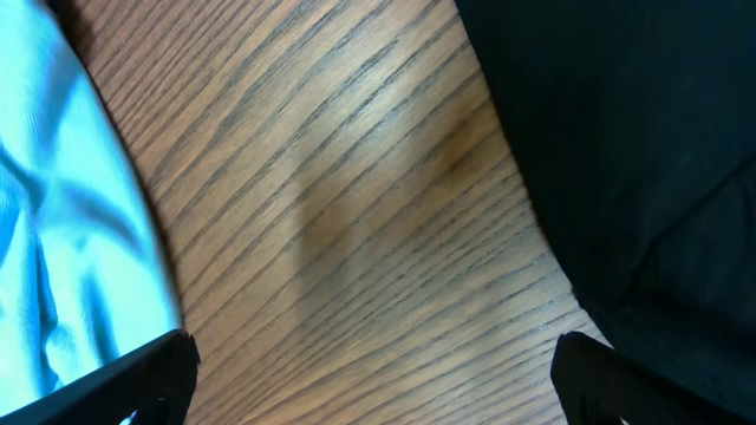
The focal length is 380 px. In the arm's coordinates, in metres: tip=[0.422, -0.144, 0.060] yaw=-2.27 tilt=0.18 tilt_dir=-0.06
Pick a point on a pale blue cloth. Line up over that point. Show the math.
Pale blue cloth: pixel (88, 296)
Where the gripper would land: (392, 250)
Offset right in the image ~ -0.148 m
Offset up in the image ~ -0.034 m
Image right, in the arm's axes = (cos(yaw), sin(yaw)) = (cos(-2.27), sin(-2.27)) = (-0.644, -0.765)
Image up, in the arm's axes = (-sin(yaw), cos(yaw)) = (0.765, -0.644)
Move = offset right * image right + offset up * image up = -0.148 * (-0.644, -0.765) + (-0.034) * (0.765, -0.644) = (0.069, 0.135) m
Goal = tip + move = (0.422, -0.144) + (0.069, 0.135) = (0.491, -0.009) m
Length of the move = sqrt(0.069**2 + 0.135**2) = 0.152 m
Lined up before moving (within 0.02 m)? 0.152 >= 0.02, so no
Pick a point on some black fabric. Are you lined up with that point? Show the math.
Black fabric: pixel (620, 76)
Where the gripper would land: (392, 250)
Offset right in the image ~ 0.076 m
Offset up in the image ~ 0.068 m
Image right, in the arm's axes = (cos(yaw), sin(yaw)) = (cos(-2.27), sin(-2.27)) = (-0.644, -0.765)
Image up, in the arm's axes = (-sin(yaw), cos(yaw)) = (0.765, -0.644)
Move = offset right * image right + offset up * image up = 0.076 * (-0.644, -0.765) + 0.068 * (0.765, -0.644) = (0.003, -0.102) m
Goal = tip + move = (0.422, -0.144) + (0.003, -0.102) = (0.425, -0.246) m
Length of the move = sqrt(0.003**2 + (-0.102)**2) = 0.102 m
Lined up (within 0.02 m)? 0.102 >= 0.02, so no
